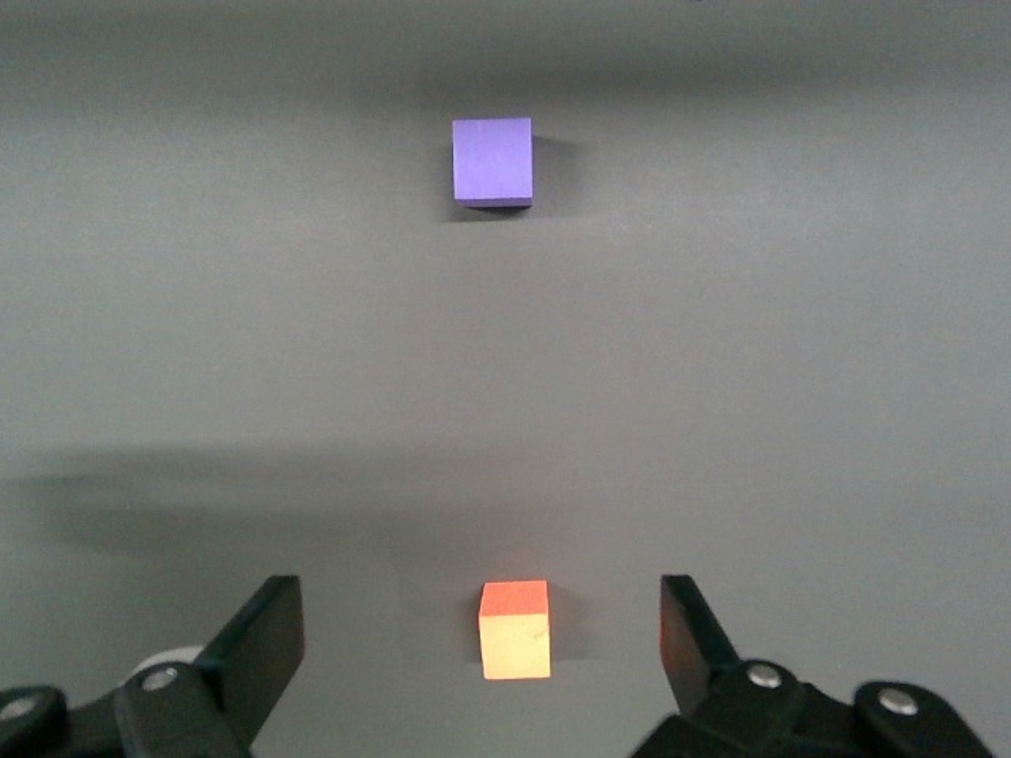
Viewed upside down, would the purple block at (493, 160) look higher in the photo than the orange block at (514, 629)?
no
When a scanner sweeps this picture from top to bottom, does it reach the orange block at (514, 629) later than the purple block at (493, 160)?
yes
